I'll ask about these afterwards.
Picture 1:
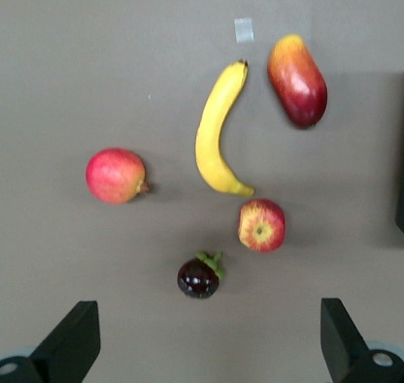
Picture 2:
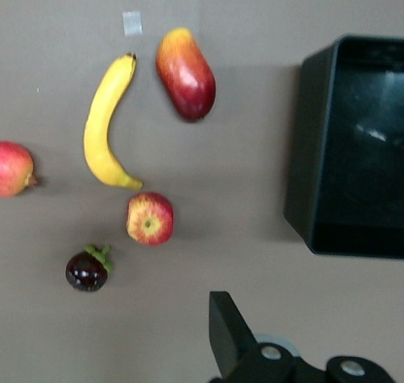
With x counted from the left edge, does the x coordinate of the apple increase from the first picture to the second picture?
no

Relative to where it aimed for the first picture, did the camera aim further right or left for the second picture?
right

